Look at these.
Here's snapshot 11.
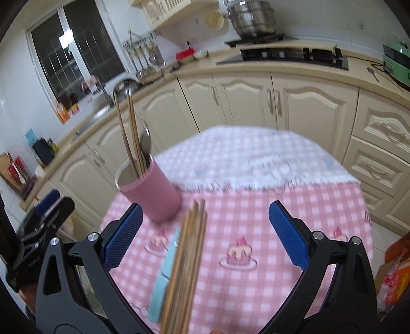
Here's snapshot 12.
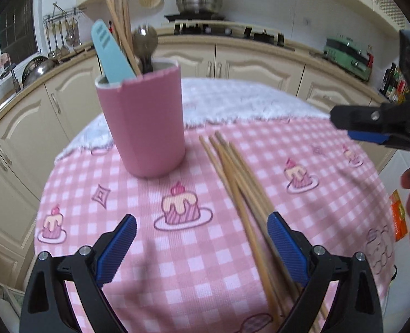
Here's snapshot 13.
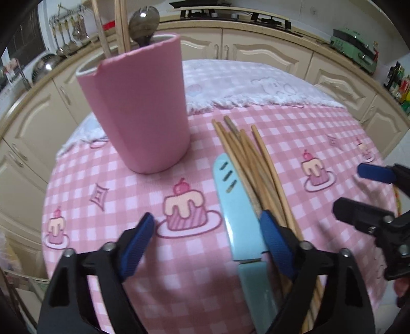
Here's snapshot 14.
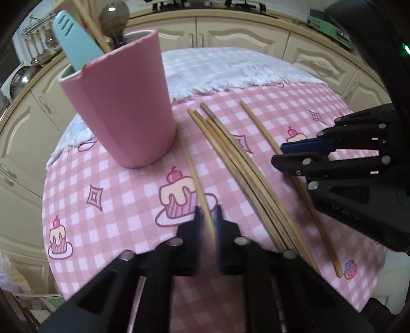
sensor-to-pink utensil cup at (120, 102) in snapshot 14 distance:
3.2 in
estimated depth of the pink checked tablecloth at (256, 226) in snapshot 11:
8.7 in
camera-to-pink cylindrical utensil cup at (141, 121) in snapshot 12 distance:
5.0 in
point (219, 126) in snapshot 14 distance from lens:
6.5 in
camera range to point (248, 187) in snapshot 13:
5.3 in
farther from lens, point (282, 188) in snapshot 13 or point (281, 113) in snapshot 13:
Point (281, 113) in snapshot 13
